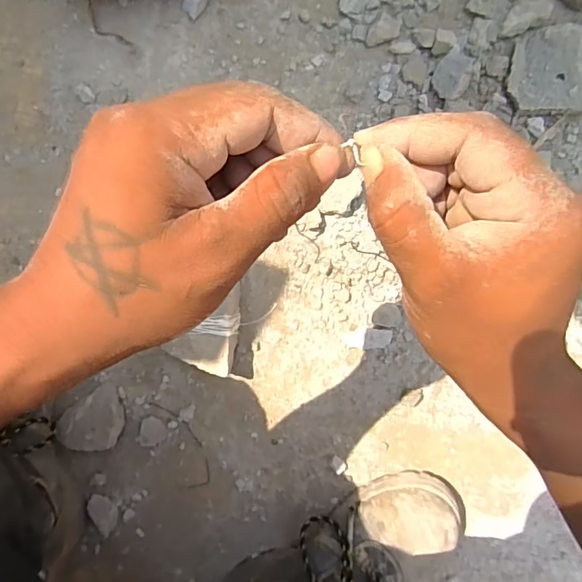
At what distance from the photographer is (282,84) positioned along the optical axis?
0.502m

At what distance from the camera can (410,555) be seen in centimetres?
49.2

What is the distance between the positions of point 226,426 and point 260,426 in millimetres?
37

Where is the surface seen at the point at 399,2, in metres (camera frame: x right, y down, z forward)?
(0.111, -0.299, 0.488)

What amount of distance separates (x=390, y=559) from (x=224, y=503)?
0.183 metres

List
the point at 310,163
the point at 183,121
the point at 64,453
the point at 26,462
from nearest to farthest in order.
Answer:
the point at 183,121, the point at 310,163, the point at 26,462, the point at 64,453

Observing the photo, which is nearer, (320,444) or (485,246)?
(485,246)

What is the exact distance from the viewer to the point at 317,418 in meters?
0.543

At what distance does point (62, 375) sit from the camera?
155mm

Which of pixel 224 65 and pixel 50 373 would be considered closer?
pixel 50 373

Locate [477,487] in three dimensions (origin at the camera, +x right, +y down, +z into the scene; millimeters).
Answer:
(201, 212, 548)

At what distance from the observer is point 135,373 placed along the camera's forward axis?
0.537 metres

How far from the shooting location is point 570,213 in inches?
6.21

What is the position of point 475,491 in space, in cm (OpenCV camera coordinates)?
(19.9, 21.7, 55.0)

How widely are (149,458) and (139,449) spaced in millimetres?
14

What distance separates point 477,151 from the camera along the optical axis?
0.538 feet

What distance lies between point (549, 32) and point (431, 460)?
45.3cm

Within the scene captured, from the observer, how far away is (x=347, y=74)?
1.640 ft

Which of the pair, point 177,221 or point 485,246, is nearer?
point 177,221

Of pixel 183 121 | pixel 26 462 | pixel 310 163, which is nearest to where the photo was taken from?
pixel 183 121

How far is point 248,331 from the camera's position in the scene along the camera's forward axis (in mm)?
527

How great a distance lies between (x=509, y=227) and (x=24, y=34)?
1.818 ft

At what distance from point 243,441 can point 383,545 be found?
0.565 ft
